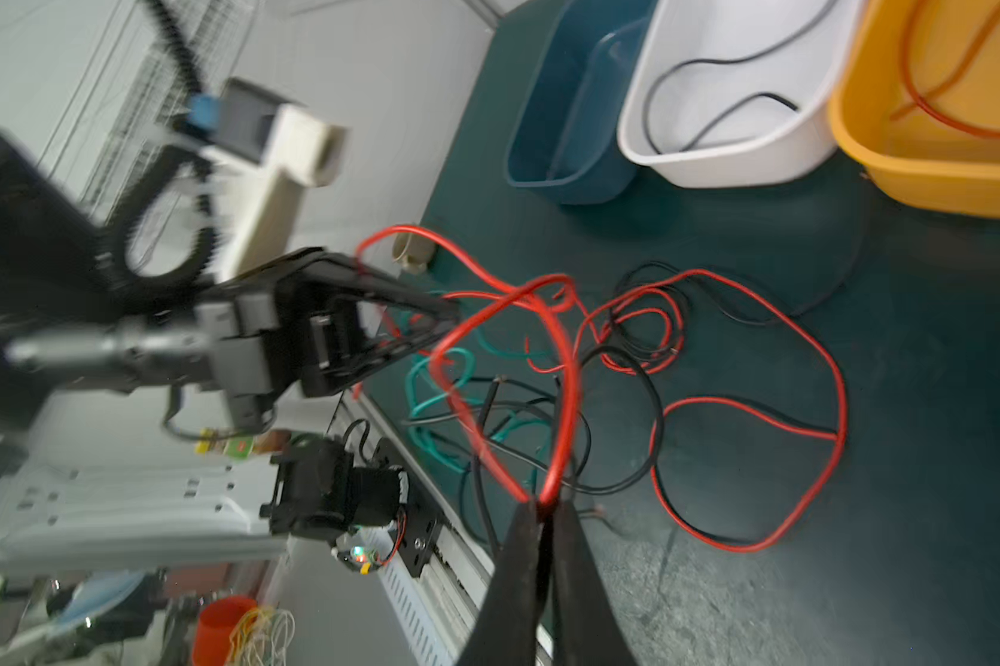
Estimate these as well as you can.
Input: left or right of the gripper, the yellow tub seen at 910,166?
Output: Right
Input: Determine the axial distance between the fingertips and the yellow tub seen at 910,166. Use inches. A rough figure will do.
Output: 5in
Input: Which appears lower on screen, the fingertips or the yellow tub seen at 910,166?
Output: The fingertips
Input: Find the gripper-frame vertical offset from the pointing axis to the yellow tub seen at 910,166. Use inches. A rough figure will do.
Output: 2in up
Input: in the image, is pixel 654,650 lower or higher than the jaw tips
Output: Lower
